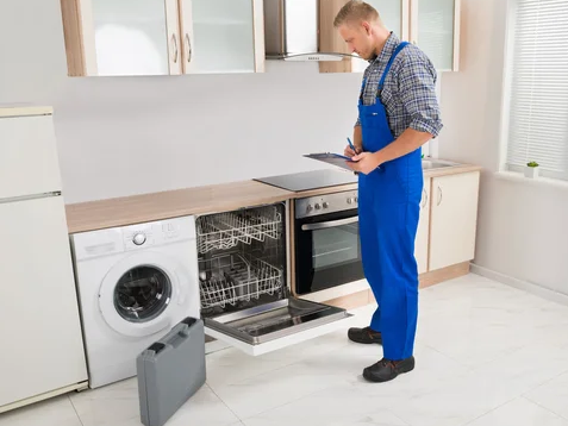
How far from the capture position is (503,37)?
12.0ft

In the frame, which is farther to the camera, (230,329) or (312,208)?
(312,208)

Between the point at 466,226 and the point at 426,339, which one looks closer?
the point at 426,339

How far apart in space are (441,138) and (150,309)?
258 cm

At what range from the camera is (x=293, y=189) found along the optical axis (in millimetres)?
3114

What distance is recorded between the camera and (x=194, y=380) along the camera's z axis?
8.63 feet

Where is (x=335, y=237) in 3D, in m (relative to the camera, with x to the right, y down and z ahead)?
(0.30, 0.14, 3.31)

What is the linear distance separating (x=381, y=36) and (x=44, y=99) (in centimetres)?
170

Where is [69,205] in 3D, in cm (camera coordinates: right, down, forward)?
(-112, -4, 302)

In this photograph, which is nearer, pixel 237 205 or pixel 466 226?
pixel 237 205

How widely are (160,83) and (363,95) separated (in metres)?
1.21

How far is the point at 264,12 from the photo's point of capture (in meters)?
3.23

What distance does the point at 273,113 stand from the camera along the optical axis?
11.8 feet

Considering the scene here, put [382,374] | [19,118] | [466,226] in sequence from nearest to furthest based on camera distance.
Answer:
1. [19,118]
2. [382,374]
3. [466,226]

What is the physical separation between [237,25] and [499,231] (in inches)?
89.5

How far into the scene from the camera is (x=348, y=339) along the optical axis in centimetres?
316

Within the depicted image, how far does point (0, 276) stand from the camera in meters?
2.37

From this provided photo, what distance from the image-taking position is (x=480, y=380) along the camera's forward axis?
2718 mm

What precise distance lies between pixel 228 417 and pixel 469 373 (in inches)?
47.1

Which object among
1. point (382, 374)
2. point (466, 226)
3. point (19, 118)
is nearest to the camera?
point (19, 118)

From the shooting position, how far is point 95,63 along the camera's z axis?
264 cm

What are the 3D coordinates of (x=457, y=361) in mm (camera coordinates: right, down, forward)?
(891, 760, 2899)

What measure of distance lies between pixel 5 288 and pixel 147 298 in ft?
2.31
